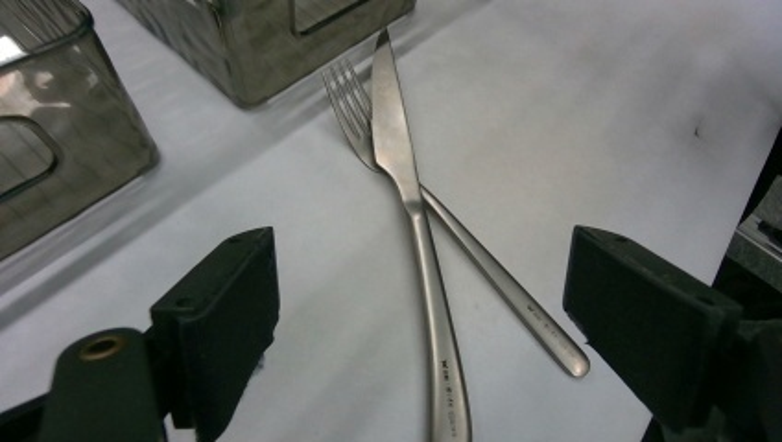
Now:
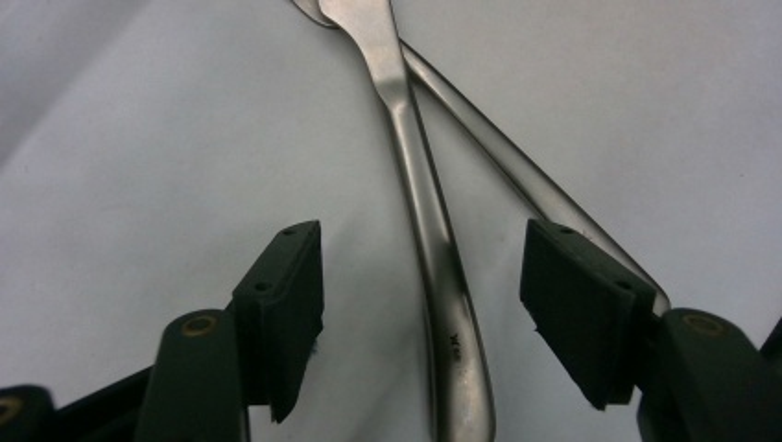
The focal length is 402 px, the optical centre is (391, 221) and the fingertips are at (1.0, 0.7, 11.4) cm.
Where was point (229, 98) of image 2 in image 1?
[312, 200]
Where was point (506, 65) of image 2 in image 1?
[482, 207]
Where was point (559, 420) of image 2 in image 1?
out of view
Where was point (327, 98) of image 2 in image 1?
[372, 208]
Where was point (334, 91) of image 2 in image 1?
[377, 205]
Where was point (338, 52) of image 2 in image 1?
[382, 186]
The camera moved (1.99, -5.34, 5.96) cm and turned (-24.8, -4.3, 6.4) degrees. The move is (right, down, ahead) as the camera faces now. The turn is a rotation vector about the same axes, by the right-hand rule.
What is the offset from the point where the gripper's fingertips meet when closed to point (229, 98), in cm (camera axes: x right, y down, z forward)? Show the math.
Same point in image 1: (312, 200)
Lens distortion: small
Corrected for the turn = (312, 200) rotated by (24.8, 4.3, -6.4) degrees = (323, 20)
Disparity in x = 323 − 229 = 94 px
Pixels from centre = 323 − 391 = -68 px
Depth = (focal length × move right − pixels from centre × move ahead) ÷ disparity = (402 × 1.99 − (-68) × 5.96) ÷ 94 = (799.98 − (-405.28)) ÷ 94 = 1205.26 ÷ 94 = 12.8 cm
Right of the camera = (x − centre x) × depth ÷ focal length = (229 − 391) × 12.8 ÷ 402 = -5.2 cm
Down from the camera = (y − centre y) × depth ÷ focal length = (98 − 221) × 12.8 ÷ 402 = -3.9 cm
From the fingertips = (right, down, depth) − fingertips = (-5.2, -3.9, 12.8) − (1.0, 0.7, 11.4) = (-6.2, -4.6, 1.4) cm
Between the fingers? no
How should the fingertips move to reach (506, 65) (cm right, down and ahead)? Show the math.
Same point in image 1: (482, 207)
Lens distortion: small
Corrected for the turn = (482, 207) rotated by (24.8, 4.3, -6.4) degrees = (515, 1)
Disparity in y = 1 − 65 = -64 px
Pixels from centre = 1 − 221 = -220 px
Depth = (focal length × move down − pixels from centre × move ahead) ÷ disparity = (402 × (-5.34) − (-220) × 5.96) ÷ (-64) = (-2146.68 − (-1311.2)) ÷ (-64) = -835.48 ÷ (-64) = 13.1 cm
Right of the camera = (x − centre x) × depth ÷ focal length = (506 − 391) × 13.1 ÷ 402 = 3.7 cm
Down from the camera = (y − centre y) × depth ÷ focal length = (65 − 221) × 13.1 ÷ 402 = -5.1 cm
From the fingertips = (right, down, depth) − fingertips = (3.7, -5.1, 13.1) − (1.0, 0.7, 11.4) = (2.7, -5.8, 1.7) cm
Between the fingers? no
